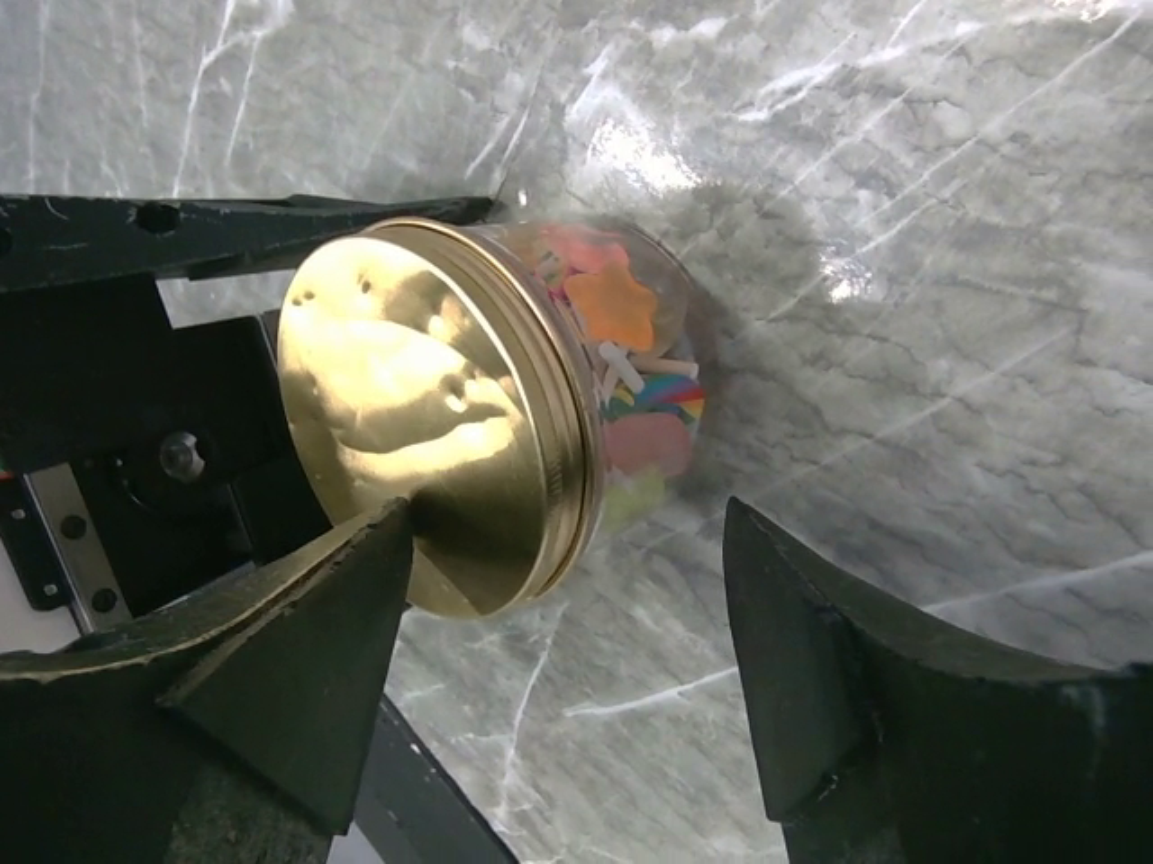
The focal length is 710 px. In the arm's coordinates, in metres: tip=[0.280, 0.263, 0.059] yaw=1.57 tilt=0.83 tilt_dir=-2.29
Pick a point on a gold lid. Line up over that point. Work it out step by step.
Gold lid: at (429, 387)
Spot straight below the gripper: (670, 457)
Offset right in the picture ≈ -0.014 m
Offset up in the picture ≈ 0.031 m
Picture right, in the arm's axes = (cos(yaw), sin(yaw)) = (cos(1.57), sin(1.57)) = (0.001, 1.000)
Picture up, in the arm's axes = (-sin(yaw), cos(yaw)) = (-1.000, 0.001)
Move = offset right × picture right + offset up × picture up = -0.014 × (0.001, 1.000) + 0.031 × (-1.000, 0.001) = (-0.031, -0.014) m
Goal = tip + move = (0.280, 0.263) + (-0.031, -0.014) = (0.249, 0.249) m
Distance to move = √((-0.031)² + (-0.014)²) = 0.034 m
Lined up before moving (within 0.02 m)? 0.034 ≥ 0.02, so no
